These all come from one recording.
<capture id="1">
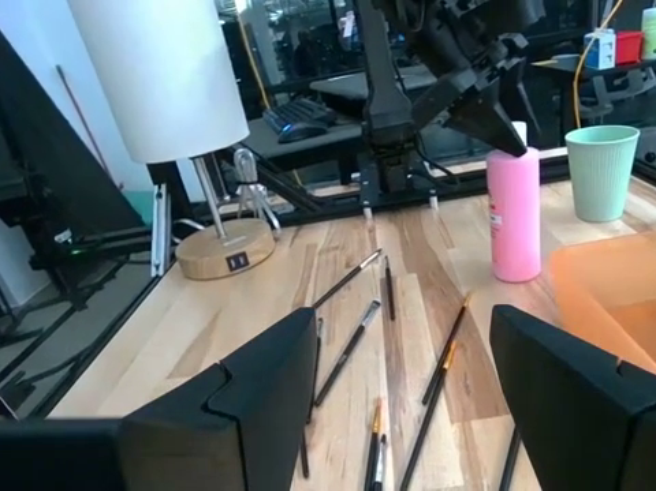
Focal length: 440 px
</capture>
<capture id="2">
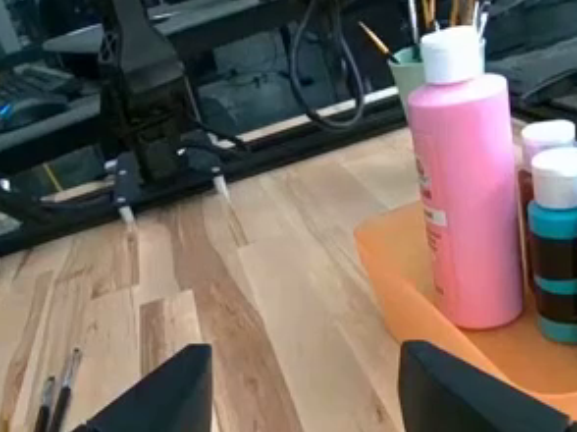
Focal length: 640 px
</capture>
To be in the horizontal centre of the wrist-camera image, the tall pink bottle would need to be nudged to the left.
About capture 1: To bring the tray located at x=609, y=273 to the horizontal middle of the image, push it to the left.
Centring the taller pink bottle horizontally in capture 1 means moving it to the left.
